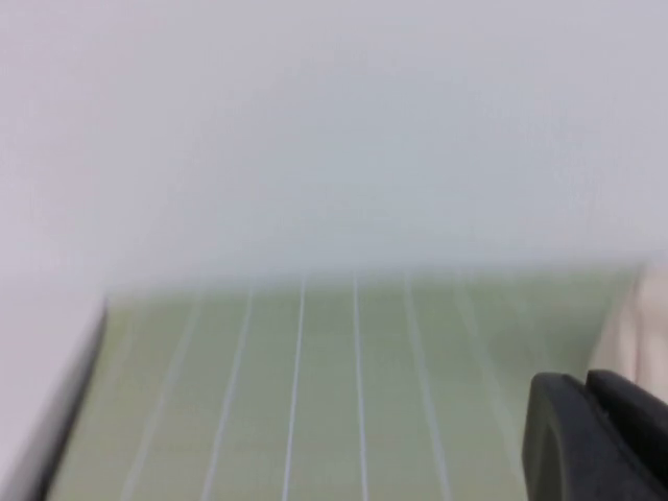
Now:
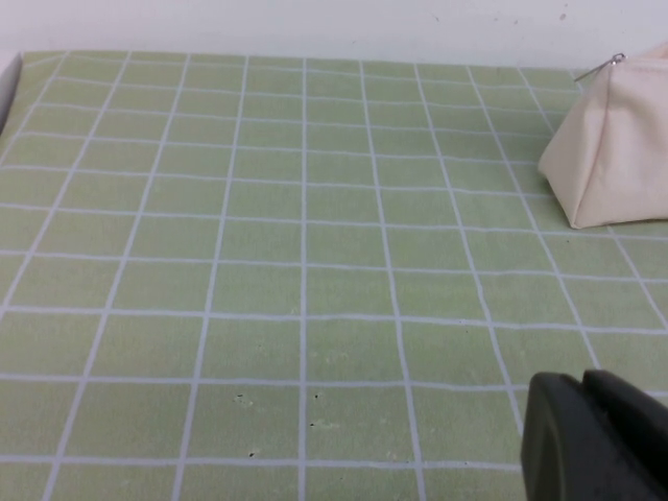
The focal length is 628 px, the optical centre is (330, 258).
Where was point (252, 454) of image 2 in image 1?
out of view
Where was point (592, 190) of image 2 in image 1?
hidden
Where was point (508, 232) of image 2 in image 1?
hidden
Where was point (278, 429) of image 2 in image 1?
out of view
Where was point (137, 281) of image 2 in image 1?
out of view
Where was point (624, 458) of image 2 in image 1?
on the gripper
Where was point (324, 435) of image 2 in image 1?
out of view
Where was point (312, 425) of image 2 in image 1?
out of view
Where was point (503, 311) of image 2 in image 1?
out of view
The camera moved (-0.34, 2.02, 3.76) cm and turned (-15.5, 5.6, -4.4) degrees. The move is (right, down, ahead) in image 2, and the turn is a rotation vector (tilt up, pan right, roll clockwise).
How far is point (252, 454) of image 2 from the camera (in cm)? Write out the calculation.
In image 1: out of view, so can't triangulate
Depth ≈ 27.1 cm
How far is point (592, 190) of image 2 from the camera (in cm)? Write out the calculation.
In image 1: hidden, so can't triangulate
Depth ≈ 39.2 cm
